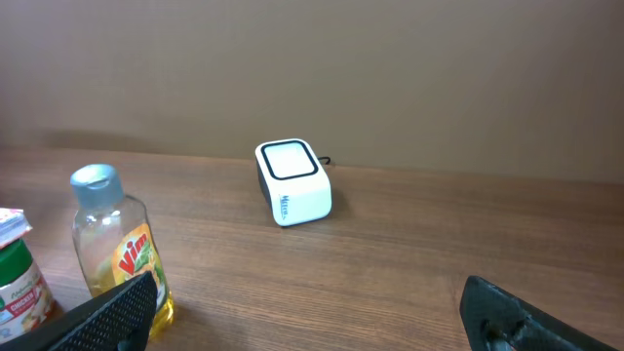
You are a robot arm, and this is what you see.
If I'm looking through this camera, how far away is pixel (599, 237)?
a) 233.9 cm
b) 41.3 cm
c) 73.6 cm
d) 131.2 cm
b
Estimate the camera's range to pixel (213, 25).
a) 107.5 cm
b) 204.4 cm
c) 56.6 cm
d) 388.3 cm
c
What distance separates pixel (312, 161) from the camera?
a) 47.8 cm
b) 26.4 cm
a
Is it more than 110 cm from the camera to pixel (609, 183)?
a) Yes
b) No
b
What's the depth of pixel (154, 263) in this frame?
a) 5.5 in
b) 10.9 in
b
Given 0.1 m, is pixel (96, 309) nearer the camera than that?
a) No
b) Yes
b
